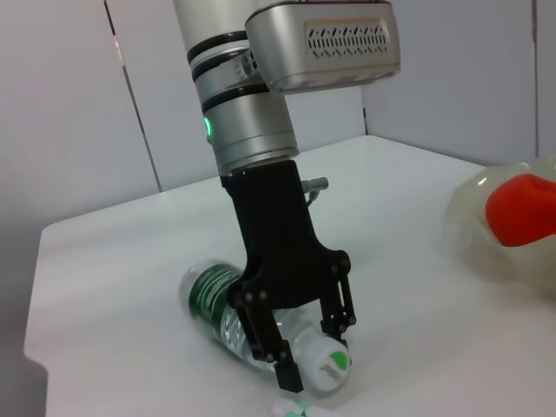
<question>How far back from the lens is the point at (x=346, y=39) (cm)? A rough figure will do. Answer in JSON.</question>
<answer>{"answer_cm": 29}</answer>
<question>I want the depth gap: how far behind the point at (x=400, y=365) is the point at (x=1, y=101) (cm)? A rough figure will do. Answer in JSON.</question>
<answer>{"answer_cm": 42}</answer>
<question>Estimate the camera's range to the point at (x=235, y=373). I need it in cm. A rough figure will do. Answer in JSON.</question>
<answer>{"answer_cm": 41}</answer>
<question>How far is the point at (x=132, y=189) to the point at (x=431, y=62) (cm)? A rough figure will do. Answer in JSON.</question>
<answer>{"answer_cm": 53}</answer>
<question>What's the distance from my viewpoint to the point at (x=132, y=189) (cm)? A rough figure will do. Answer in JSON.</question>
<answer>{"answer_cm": 91}</answer>
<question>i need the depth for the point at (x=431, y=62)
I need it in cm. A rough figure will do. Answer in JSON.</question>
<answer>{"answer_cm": 78}</answer>
